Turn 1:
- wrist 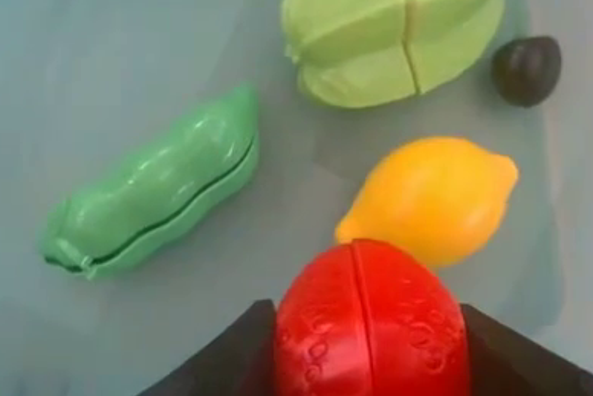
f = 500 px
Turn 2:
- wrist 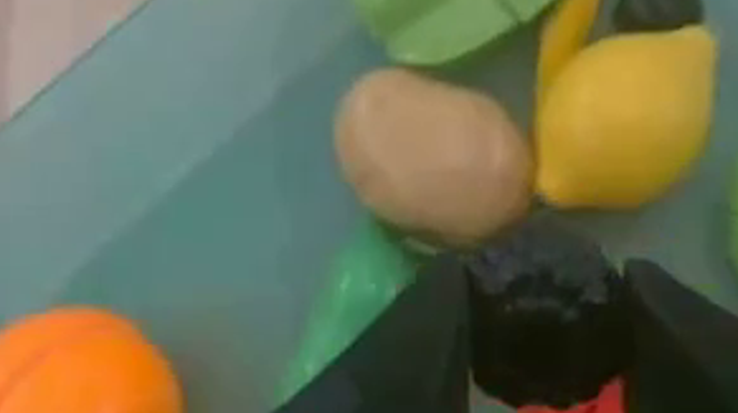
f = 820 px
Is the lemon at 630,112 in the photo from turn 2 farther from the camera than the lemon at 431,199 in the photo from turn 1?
yes
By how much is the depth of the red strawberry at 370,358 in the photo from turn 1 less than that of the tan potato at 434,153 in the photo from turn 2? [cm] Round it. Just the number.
13
